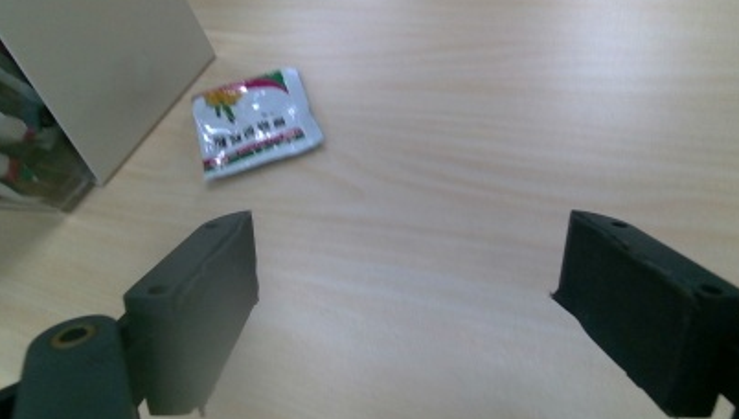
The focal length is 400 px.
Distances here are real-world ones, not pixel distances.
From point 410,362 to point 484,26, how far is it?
8.55 inches

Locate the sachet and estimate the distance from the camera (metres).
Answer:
(258, 122), 0.233 metres

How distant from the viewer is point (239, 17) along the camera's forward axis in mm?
320

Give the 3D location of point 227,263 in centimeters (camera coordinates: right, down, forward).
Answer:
(-3.0, 1.1, 8.4)

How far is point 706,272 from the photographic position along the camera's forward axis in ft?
0.226

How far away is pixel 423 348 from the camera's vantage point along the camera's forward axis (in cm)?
16.1

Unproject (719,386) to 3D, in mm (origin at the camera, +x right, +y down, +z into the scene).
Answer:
(58, 29, 66)

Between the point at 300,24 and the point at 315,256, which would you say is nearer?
the point at 315,256

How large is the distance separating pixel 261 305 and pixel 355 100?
0.436 ft

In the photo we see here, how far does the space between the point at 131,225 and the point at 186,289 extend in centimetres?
18.1

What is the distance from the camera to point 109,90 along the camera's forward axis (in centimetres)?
22.7

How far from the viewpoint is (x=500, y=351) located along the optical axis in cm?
15.6

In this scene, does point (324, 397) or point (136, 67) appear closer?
point (324, 397)

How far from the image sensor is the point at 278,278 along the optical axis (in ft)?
0.615

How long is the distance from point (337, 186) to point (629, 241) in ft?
0.487

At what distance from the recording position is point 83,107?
216 mm

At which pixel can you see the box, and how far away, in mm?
[113, 70], 227 mm

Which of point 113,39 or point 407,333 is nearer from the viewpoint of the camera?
point 407,333

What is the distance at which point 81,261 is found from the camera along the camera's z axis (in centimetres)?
21.0
